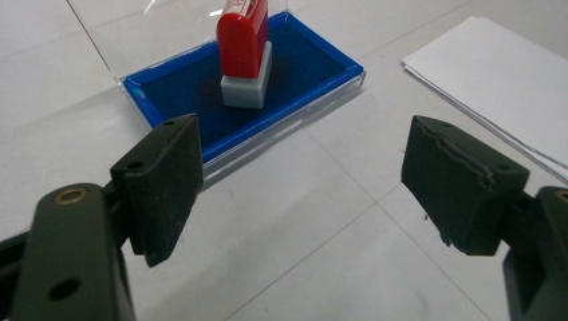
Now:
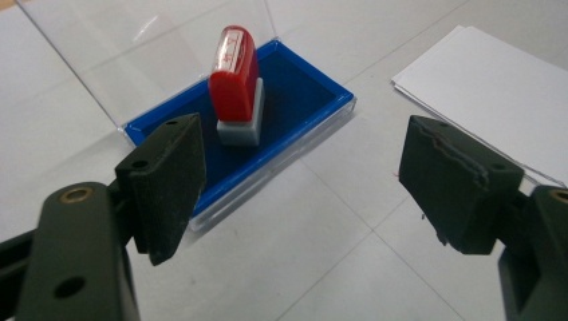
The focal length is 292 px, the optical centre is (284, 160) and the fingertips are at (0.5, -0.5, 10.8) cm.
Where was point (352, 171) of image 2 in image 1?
[358, 144]
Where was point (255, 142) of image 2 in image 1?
[259, 104]
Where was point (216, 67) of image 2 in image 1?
[225, 11]
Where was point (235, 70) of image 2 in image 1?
[246, 15]
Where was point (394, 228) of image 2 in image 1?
[399, 201]
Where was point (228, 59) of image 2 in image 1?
[240, 4]
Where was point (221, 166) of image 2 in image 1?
[222, 125]
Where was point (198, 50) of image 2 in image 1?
[207, 17]
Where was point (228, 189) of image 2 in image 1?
[226, 149]
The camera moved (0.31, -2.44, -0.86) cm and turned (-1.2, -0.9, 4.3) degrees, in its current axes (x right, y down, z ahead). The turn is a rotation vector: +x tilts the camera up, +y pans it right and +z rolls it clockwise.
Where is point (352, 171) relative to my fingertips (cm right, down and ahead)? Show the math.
Same point in image 1: (358, 144)
Lens distortion: small
With the camera's turn undone = (358, 144) rotated by (1.2, 0.9, -4.3) degrees = (361, 132)
Shift in y = 132 - 171 = -39 px
Pixels from centre = 132 - 160 = -28 px
Depth = (focal length * move down - pixels from centre * move ahead) / shift = (292 * (-2.44) - (-28) * (-0.86)) / (-39) = (-712.48 - 24.08) / (-39) = -736.56 / (-39) = 18.9 cm
Right of the camera = (x - centre x) * depth / focal length = (352 - 284) * 18.9 / 292 = 4.4 cm
Down from the camera = (y - centre y) * depth / focal length = (171 - 160) * 18.9 / 292 = 0.7 cm
From the fingertips = (right, down, depth) - fingertips = (4.4, 0.7, 18.9) - (0.5, -0.5, 10.8) = (3.9, 1.2, 8.1) cm
Between the fingers? no
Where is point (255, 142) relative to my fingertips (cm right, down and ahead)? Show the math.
Same point in image 1: (259, 104)
Lens distortion: small
With the camera's turn undone = (259, 104) rotated by (1.2, 0.9, -4.3) degrees = (259, 100)
Shift in y = 100 - 142 = -42 px
Pixels from centre = 100 - 160 = -60 px
Depth = (focal length * move down - pixels from centre * move ahead) / shift = (292 * (-2.44) - (-60) * (-0.86)) / (-42) = (-712.48 - 51.6) / (-42) = -764.08 / (-42) = 18.2 cm
Right of the camera = (x - centre x) * depth / focal length = (255 - 284) * 18.2 / 292 = -1.8 cm
Down from the camera = (y - centre y) * depth / focal length = (142 - 160) * 18.2 / 292 = -1.1 cm
From the fingertips = (right, down, depth) - fingertips = (-1.8, -1.1, 18.2) - (0.5, -0.5, 10.8) = (-2.3, -0.6, 7.4) cm
Between the fingers? no
